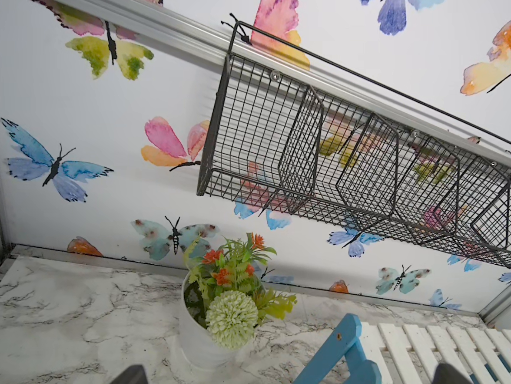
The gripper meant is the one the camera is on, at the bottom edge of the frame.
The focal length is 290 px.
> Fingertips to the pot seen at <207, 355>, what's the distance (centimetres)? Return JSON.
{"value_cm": 37.5}
